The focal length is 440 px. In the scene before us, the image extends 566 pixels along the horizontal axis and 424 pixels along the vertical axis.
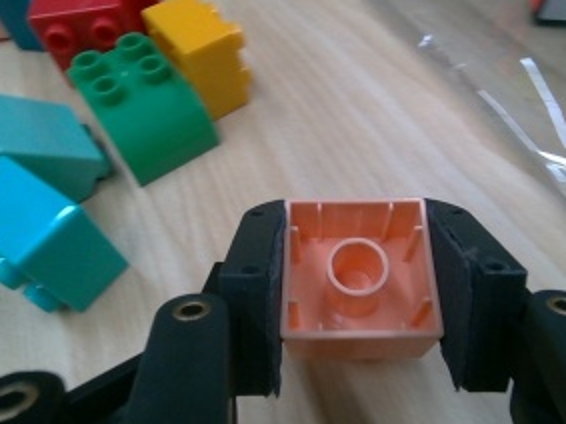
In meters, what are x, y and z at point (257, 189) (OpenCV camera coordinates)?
(-0.008, -0.008, 0.147)

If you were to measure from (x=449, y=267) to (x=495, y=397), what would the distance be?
0.051m

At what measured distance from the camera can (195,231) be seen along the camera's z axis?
0.140m

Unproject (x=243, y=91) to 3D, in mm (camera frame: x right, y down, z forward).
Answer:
(-14, -45, 162)

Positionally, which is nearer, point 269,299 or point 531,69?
point 269,299

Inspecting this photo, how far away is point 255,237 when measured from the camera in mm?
83

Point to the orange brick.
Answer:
[359,281]

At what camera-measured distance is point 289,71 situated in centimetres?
17.7

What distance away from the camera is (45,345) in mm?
124

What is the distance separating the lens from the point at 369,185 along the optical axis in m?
0.143

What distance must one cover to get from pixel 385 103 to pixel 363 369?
0.098 meters

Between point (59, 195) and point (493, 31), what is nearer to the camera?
point (59, 195)

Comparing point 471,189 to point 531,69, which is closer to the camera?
point 471,189

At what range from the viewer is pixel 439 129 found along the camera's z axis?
0.505 ft

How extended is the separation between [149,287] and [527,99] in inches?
5.89

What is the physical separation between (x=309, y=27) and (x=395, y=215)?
0.129m

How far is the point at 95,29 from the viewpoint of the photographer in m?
0.157

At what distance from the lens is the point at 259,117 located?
0.540 feet
